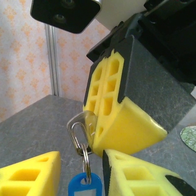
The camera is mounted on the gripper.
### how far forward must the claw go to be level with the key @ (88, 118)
Along the tool axis, the key @ (88, 118) sits beyond the tool tip by 0.013 m.

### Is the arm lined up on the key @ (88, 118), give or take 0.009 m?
no

